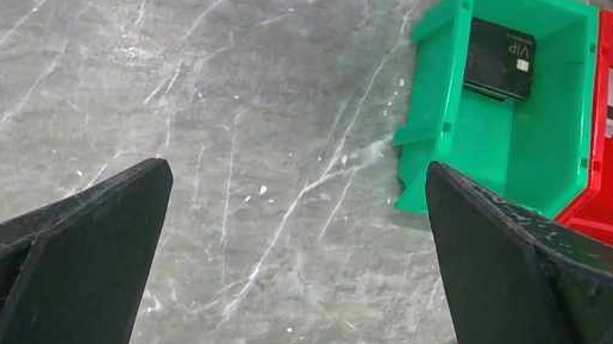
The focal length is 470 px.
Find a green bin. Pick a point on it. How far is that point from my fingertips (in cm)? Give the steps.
Where the fingertips would meet: at (319, 173), depth ≈ 14.9 cm
Green bin: at (524, 148), depth ≈ 38.8 cm
Forward = object depth - fingertip depth = 38.8 - 14.9 = 23.9 cm
Right of the fingertips ≈ 17.3 cm
Down from the fingertips ≈ 0.9 cm
Distance = √(forward² + right² + down²) = √(23.9² + 17.3² + 0.9²) = 29.5 cm
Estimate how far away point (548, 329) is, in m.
0.07
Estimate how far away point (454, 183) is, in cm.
12.1
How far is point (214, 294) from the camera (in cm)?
32.6
